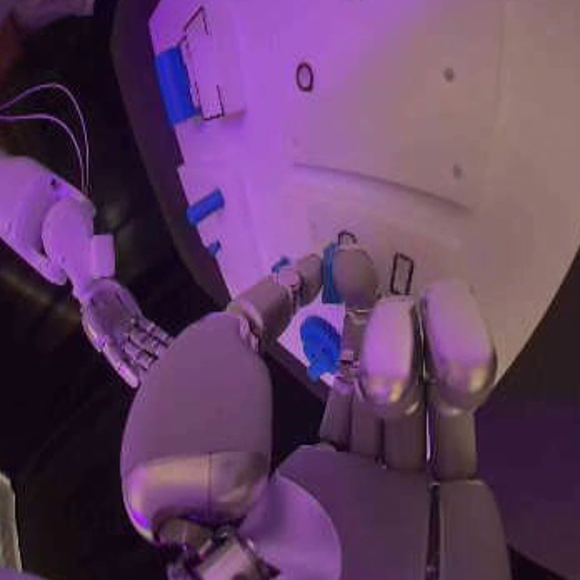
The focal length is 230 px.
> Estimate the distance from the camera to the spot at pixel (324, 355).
Around 0.211 meters.
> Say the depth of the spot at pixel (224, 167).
Around 0.188 meters.
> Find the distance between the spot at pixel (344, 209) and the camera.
Around 0.124 meters.
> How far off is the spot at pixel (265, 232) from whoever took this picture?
Around 0.198 meters.
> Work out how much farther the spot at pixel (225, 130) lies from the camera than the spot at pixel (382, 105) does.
Around 0.092 meters.
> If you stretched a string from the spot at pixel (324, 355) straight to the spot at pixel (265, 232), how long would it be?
Around 0.106 meters.
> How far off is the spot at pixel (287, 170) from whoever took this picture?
Around 0.144 meters.
